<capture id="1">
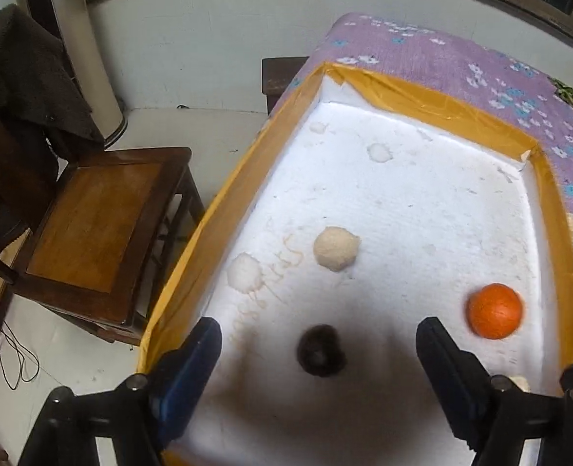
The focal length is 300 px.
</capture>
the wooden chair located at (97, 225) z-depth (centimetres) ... 55.3
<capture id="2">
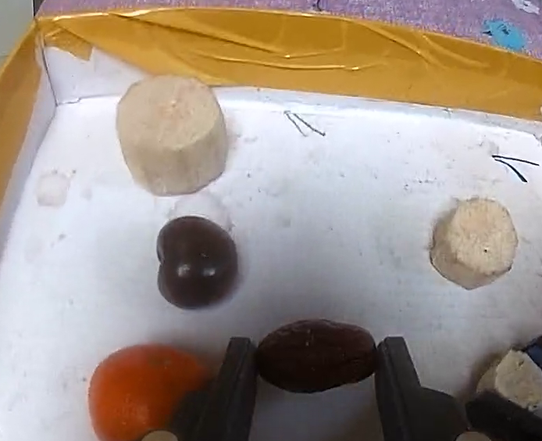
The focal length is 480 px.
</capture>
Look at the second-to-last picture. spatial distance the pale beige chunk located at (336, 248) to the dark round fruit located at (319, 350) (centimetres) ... 5.5
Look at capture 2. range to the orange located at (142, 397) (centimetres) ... 10.6
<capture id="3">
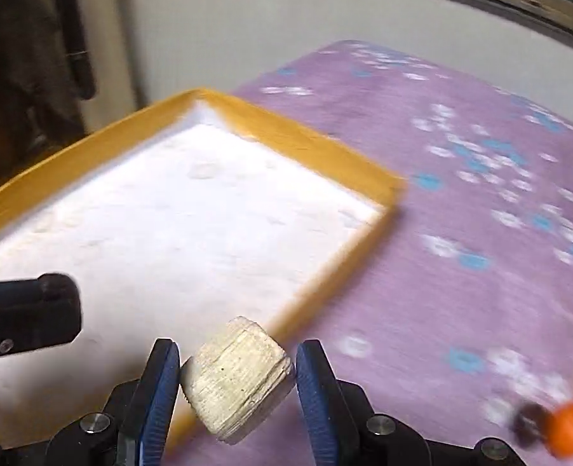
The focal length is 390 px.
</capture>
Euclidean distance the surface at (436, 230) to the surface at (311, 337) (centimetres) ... 14.5
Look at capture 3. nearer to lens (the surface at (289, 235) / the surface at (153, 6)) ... surface at (289, 235)
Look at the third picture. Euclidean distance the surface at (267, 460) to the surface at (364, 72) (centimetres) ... 49.9
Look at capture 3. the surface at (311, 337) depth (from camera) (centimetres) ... 22.8
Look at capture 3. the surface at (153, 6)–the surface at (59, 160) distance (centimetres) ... 169.6
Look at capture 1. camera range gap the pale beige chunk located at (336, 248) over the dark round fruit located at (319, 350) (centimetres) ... 2.9
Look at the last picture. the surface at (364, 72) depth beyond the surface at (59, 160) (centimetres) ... 24.0
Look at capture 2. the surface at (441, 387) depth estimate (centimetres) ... 13.7
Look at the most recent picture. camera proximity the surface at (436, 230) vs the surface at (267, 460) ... surface at (267, 460)
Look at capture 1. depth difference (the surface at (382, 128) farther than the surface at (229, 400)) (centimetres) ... 11.6
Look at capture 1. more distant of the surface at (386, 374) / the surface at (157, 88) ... surface at (157, 88)
